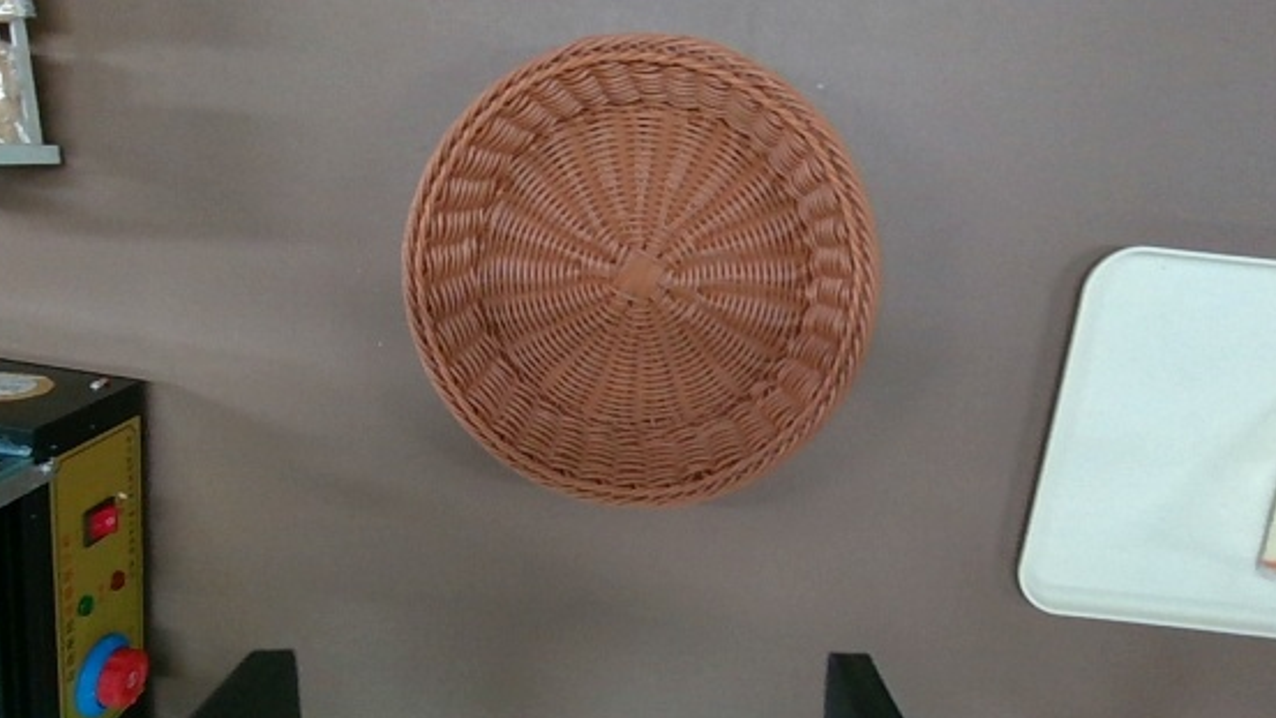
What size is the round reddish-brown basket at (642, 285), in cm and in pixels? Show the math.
Physical size ≈ 29.0 cm
Opposite edges: (404, 270), (877, 270)
Apparent size = 877 - 404 = 473 px
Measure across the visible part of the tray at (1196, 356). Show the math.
Physical size ≈ 26.7 cm
Opposite edges: (1191, 627), (1230, 257)
Apparent size = sqrt((1230 - 1191)^2 + (627 - 257)^2) = 372 px
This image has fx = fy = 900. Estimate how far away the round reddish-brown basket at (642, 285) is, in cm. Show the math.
Depth = focal length * physical size / apparent size = 900 * 29.0 / 473 = 55.2 cm
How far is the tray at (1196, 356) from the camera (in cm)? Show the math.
Depth = focal length * physical size / apparent size = 900 * 26.7 / 372 = 64.6 cm
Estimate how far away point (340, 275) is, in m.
0.618
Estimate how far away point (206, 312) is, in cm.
63.1
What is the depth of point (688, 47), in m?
0.511
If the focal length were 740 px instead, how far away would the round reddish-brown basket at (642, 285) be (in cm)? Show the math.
Depth = focal length * physical size / apparent size = 740 * 29.0 / 473 = 45.4 cm
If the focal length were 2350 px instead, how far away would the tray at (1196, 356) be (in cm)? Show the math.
Depth = focal length * physical size / apparent size = 2350 * 26.7 / 372 = 168.7 cm
